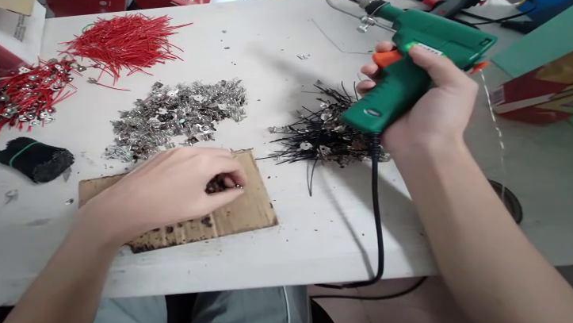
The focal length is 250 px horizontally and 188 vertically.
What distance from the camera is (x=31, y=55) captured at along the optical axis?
290 millimetres

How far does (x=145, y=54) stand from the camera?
0.339 m

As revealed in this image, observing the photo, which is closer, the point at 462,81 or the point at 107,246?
the point at 107,246

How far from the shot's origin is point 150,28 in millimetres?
360

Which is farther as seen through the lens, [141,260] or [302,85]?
[302,85]

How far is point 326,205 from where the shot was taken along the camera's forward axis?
12.07 inches

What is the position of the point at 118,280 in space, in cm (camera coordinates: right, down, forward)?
(-16.6, 15.6, 25.3)

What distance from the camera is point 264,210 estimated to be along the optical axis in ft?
0.941

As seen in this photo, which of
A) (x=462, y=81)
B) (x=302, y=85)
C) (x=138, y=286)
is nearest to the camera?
(x=462, y=81)

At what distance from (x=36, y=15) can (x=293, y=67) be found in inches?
19.34

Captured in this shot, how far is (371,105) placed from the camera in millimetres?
259

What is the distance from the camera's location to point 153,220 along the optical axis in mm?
187

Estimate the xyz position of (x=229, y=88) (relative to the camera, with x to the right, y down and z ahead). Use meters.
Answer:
(-0.079, -0.137, 0.337)

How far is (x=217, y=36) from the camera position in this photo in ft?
1.238

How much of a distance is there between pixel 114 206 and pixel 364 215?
243 millimetres

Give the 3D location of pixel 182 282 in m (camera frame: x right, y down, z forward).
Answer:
(-0.103, 0.154, 0.263)

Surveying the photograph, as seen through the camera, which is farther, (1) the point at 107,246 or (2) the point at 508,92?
(2) the point at 508,92

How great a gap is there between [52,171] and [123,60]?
24.7 cm

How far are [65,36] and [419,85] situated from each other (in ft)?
1.814

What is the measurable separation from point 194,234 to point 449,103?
0.275m

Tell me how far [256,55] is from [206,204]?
12.28 inches

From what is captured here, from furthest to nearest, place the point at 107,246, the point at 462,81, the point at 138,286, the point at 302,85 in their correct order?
1. the point at 302,85
2. the point at 138,286
3. the point at 462,81
4. the point at 107,246

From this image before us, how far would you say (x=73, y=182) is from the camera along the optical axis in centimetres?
26.7
